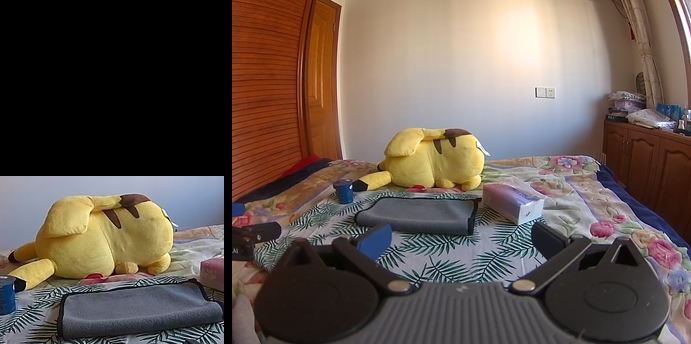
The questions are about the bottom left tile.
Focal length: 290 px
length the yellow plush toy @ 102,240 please approx. 382 millimeters
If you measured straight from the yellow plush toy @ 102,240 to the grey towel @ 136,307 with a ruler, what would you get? approx. 276 millimeters
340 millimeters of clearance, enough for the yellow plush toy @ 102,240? yes
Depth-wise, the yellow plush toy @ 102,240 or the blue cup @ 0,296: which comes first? the blue cup
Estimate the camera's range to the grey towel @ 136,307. approx. 528 millimeters
